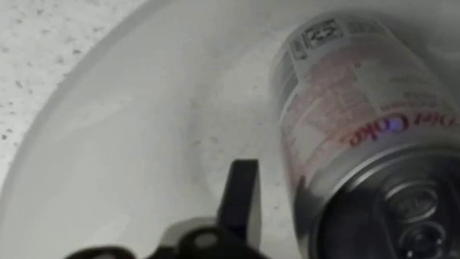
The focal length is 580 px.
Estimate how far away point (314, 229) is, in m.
0.134
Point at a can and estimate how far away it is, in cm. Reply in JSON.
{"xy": [410, 203], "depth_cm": 13.4}
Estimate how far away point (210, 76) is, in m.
0.219
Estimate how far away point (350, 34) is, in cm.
18.5
